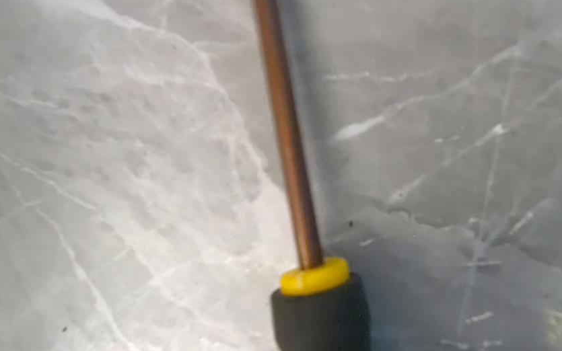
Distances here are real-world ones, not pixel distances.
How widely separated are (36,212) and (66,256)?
0.038 ft

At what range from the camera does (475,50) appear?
0.08 metres

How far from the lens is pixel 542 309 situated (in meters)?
0.08

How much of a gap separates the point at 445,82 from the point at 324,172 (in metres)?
0.03

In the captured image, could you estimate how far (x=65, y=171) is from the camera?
0.372 feet

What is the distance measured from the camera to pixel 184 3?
101 mm

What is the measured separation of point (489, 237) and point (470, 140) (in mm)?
19

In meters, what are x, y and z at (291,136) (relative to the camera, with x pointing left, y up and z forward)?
(-0.003, 0.007, 0.094)

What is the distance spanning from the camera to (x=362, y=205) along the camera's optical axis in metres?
0.09

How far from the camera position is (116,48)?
0.11m

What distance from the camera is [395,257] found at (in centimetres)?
9.2

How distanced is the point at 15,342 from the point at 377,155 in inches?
3.88

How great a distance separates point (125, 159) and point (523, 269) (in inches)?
3.48

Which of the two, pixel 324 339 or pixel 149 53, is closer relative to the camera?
pixel 324 339

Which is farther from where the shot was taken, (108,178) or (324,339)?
(108,178)

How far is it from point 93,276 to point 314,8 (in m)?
0.08

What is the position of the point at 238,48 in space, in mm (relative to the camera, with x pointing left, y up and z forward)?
(8, 24, 98)

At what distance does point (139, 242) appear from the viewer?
0.11 meters

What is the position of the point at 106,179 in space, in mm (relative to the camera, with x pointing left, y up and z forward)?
(37, -1, 111)

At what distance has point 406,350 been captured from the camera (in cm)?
9.3

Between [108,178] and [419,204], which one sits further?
[108,178]
